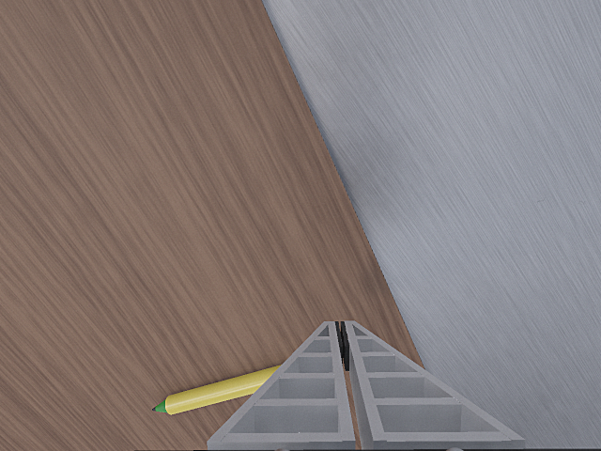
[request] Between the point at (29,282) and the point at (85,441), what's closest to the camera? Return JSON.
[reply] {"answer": "point at (29,282)"}
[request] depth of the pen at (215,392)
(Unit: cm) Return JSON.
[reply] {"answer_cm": 20.4}
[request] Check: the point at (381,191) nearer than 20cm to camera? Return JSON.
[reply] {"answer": true}
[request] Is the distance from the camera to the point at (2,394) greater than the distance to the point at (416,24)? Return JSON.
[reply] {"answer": true}
